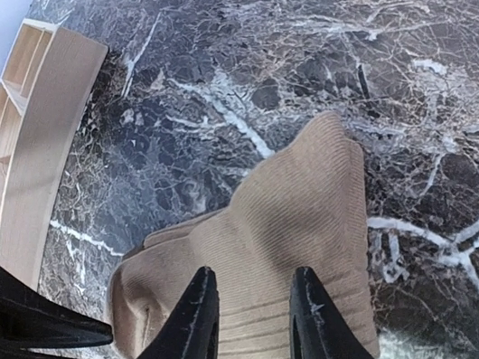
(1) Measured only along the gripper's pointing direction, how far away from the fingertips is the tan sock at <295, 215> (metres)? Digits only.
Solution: 0.030
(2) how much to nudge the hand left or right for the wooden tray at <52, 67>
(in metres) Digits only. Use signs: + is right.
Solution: -0.163
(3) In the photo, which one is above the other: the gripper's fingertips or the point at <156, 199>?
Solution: The point at <156, 199>
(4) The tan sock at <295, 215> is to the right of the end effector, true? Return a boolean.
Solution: True
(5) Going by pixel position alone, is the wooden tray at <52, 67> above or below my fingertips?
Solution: Above
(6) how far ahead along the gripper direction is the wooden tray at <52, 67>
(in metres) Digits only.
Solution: 0.160
